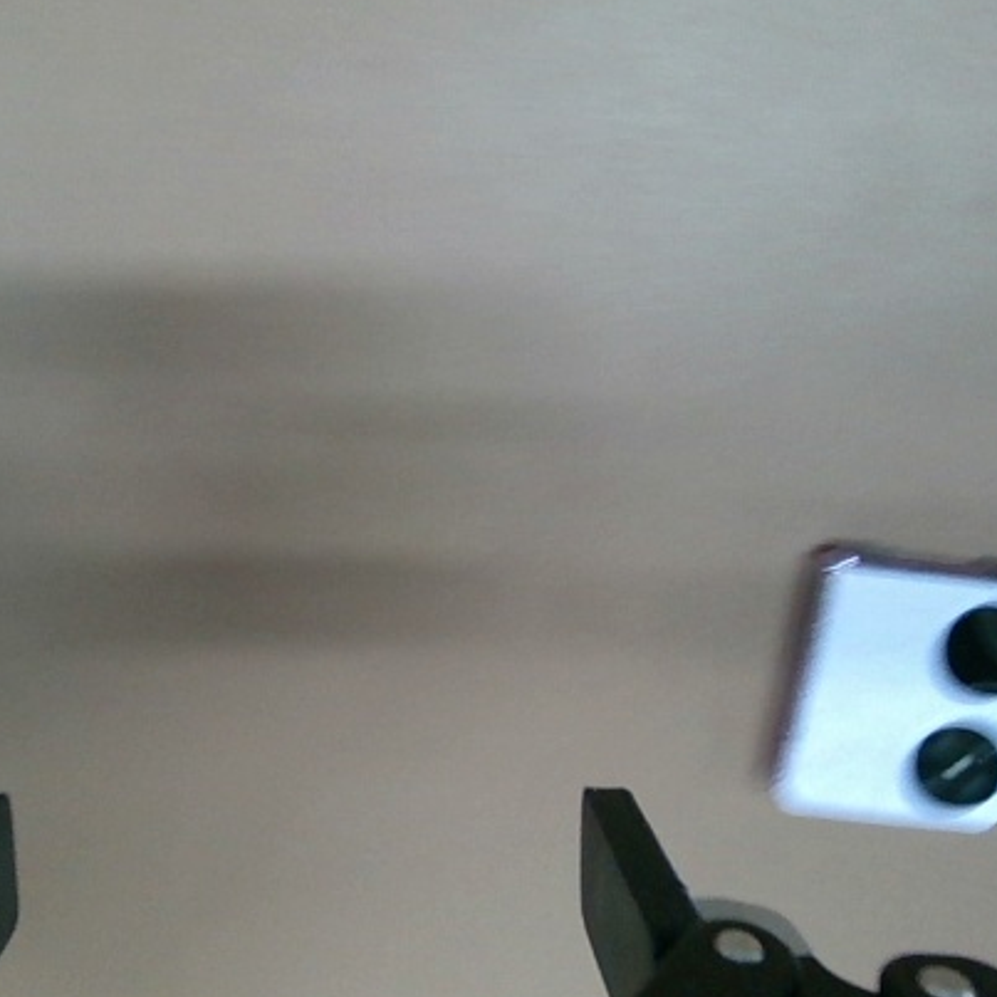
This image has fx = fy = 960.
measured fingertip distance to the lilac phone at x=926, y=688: 23.1 centimeters
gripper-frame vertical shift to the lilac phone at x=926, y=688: down: 2.6 centimeters
